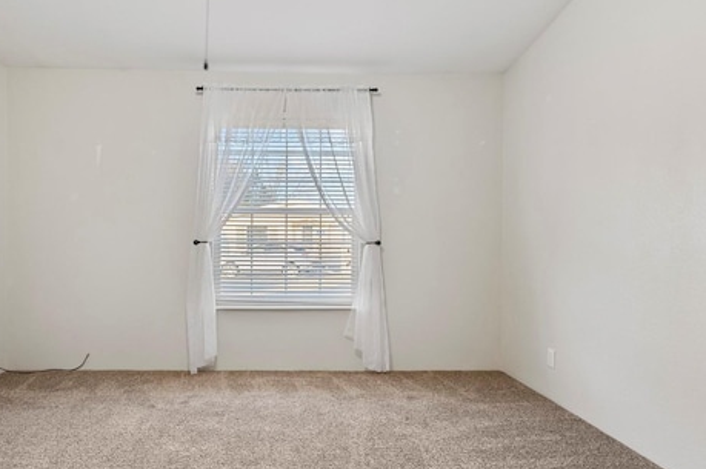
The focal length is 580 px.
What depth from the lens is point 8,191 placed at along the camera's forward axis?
4.18 meters

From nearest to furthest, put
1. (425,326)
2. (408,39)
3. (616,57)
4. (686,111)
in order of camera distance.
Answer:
(686,111) < (616,57) < (408,39) < (425,326)

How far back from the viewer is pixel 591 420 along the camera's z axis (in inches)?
127

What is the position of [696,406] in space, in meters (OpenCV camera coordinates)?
(1.33, 0.67, 2.42)

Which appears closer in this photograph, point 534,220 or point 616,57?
point 616,57

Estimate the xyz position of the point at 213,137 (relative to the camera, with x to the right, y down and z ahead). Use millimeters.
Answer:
(-1057, -731, 4295)

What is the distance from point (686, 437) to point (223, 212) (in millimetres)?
3084

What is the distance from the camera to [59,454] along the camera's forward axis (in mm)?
2561

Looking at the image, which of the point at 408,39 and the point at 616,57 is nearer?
the point at 616,57

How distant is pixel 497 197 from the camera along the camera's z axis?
4618 mm

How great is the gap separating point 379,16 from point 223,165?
1.58 meters

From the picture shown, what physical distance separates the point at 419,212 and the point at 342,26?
157cm

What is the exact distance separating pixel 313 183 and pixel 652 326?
99.8 inches

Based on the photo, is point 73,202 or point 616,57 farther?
point 73,202

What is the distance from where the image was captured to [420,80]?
4.56 meters

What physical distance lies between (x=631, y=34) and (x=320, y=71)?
87.5 inches

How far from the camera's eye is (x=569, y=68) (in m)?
3.48

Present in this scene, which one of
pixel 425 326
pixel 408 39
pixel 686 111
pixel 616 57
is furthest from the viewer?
pixel 425 326

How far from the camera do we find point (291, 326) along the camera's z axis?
4433mm

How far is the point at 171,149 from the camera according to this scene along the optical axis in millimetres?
4329

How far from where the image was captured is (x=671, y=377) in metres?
2.58

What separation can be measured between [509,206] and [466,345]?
1.10 meters

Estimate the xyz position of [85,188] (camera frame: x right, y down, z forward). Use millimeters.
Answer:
(-2033, -351, 4251)
